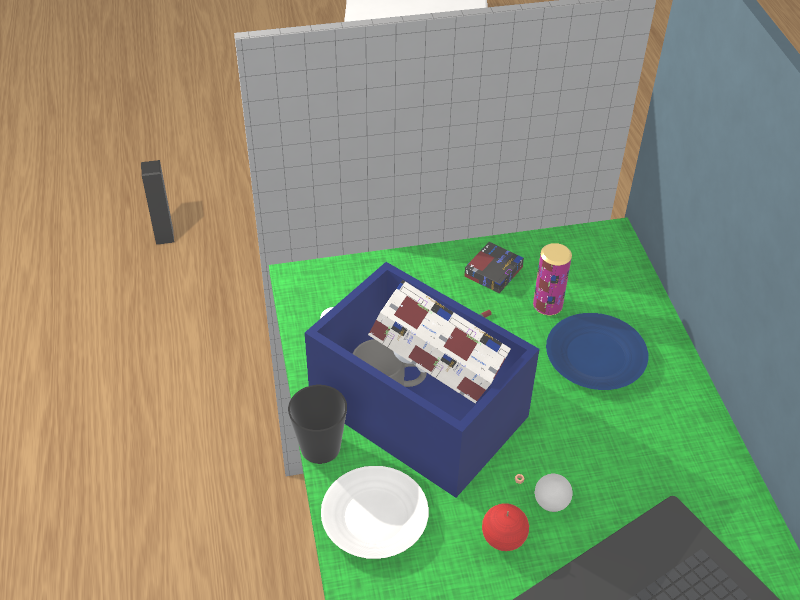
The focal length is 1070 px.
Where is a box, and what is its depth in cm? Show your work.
Pixel: (439, 341)
Edges: (384, 306), (494, 377)
Apparent size = √((494 − 384)² + (377 − 306)²) = 131 px
Real size ≈ 19.4 cm
Distance = focal length × real size ÷ apparent size = 1070 × 19.4 ÷ 131 = 158.5 cm
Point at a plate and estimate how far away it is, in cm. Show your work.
Pixel: (374, 512)
Edges: (321, 512), (427, 512)
Apparent size = 427 − 321 = 106 px
Real size ≈ 15.9 cm
Distance = focal length × real size ÷ apparent size = 1070 × 15.9 ÷ 106 = 160.5 cm
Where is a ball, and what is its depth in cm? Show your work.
Pixel: (553, 492)
Edges: (535, 493), (572, 493)
Apparent size = 572 − 535 = 37 px
Real size ≈ 5.5 cm
Distance = focal length × real size ÷ apparent size = 1070 × 5.5 ÷ 37 = 159.1 cm
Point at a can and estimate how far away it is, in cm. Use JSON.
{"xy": [552, 278], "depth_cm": 183.7}
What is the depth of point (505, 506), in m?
1.566
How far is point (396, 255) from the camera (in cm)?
200.9
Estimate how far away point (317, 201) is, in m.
2.045
